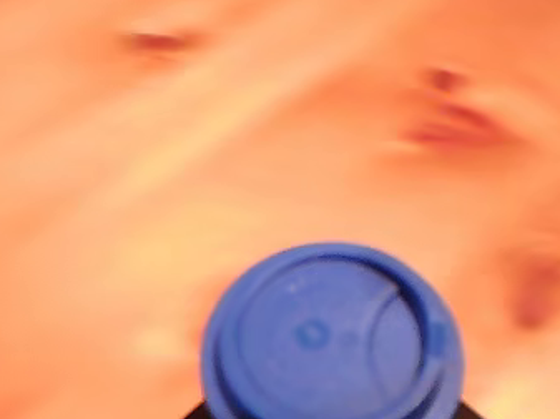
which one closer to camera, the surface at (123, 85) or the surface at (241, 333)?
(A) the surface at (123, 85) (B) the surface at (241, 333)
B
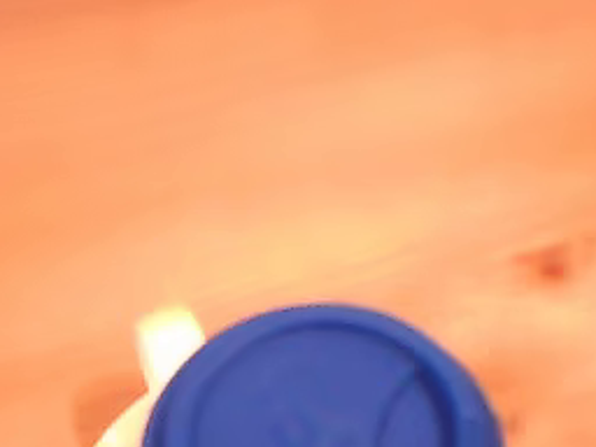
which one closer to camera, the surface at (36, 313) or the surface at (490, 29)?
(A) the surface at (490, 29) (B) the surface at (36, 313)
B
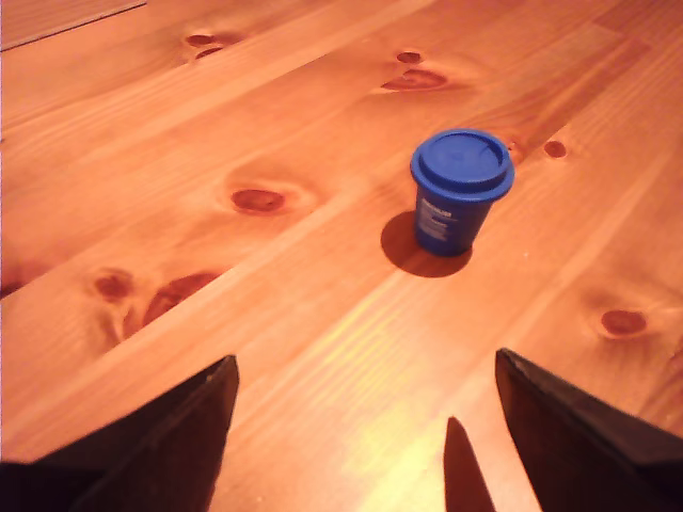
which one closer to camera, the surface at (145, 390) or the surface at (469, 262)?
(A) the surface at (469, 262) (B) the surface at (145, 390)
B
